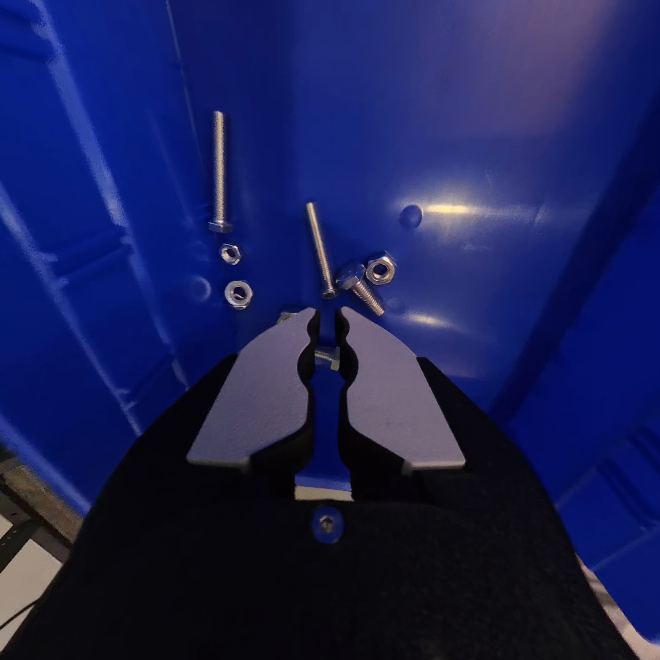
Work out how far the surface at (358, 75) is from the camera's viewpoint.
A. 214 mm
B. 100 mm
B. 100 mm
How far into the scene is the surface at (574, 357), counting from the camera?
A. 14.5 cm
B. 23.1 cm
A. 14.5 cm
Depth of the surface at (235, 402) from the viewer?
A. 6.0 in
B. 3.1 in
B. 3.1 in
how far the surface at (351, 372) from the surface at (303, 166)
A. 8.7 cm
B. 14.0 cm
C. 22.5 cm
A. 8.7 cm
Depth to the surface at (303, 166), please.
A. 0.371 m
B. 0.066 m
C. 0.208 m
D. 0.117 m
D. 0.117 m
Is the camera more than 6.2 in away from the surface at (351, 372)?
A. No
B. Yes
A. No
